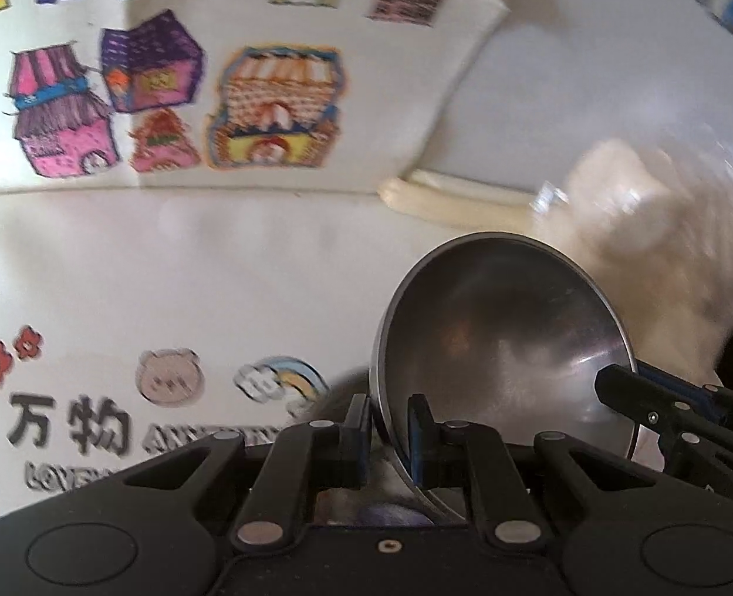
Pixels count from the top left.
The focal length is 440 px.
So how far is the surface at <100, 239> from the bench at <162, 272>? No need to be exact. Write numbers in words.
five centimetres
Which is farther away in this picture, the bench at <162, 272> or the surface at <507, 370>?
the bench at <162, 272>
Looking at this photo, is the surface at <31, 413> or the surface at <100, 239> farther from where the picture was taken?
the surface at <100, 239>
